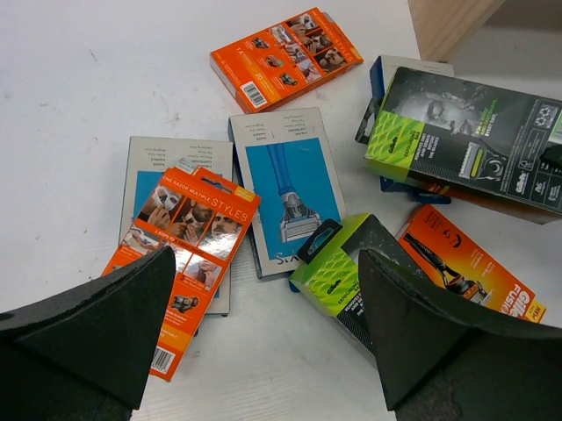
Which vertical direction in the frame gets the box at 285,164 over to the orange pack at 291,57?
up

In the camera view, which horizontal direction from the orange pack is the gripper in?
left

